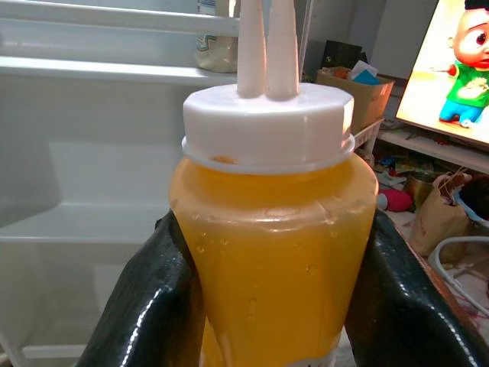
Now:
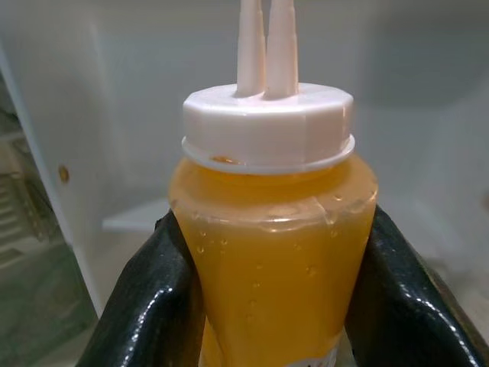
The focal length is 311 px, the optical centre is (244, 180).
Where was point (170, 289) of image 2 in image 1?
on the gripper
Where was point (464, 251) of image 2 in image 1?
hidden
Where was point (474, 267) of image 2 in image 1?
hidden
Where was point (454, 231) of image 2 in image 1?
hidden
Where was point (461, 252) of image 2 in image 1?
hidden
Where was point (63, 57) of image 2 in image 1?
out of view
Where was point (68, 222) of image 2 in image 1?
out of view
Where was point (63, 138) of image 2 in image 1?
out of view
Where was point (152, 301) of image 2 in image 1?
on the gripper
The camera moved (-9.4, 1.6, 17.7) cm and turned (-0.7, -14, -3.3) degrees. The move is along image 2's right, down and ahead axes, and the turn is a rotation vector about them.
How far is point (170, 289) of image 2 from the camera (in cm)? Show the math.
Match in image 1: it moves with the camera, so can't triangulate
Depth by eye: about 5.7 cm
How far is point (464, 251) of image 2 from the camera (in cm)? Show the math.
Match in image 1: hidden, so can't triangulate
Depth by eye: about 22.0 cm
